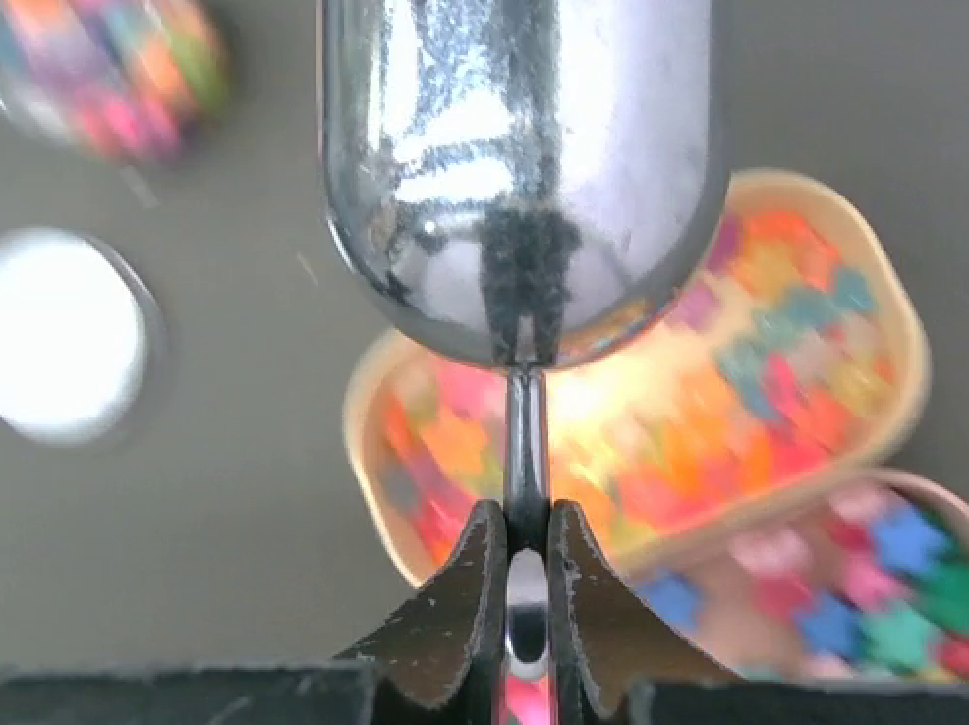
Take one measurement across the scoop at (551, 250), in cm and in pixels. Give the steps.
True span ~ 5.2 cm
Endpoints: (341, 250), (702, 250)
Apparent span = 702 - 341 = 361 px
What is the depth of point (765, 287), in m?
0.284
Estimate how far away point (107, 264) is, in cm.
32.9
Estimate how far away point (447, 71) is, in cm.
9.9
